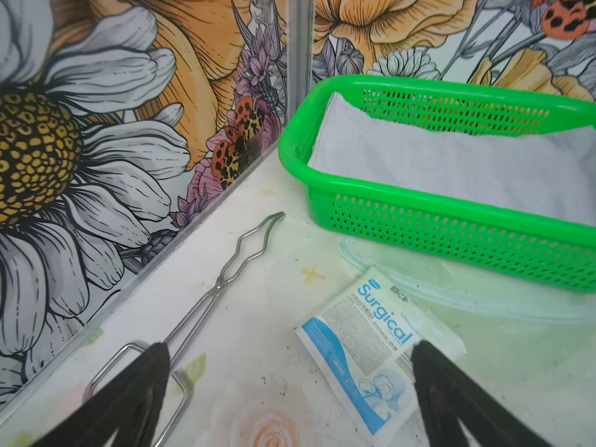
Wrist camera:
What about the green basket near 572,256, within 20 inches of the jaw tips? (yes/no)
=> yes
In which lateral direction, left or right, does the towel near 560,176 sit relative to the gripper?
=> Right, as far as I can tell.
What is the forward (approach-axis) distance from the jaw tips to the towel near 560,176? Measure in inches.
=> 8.3 inches more.
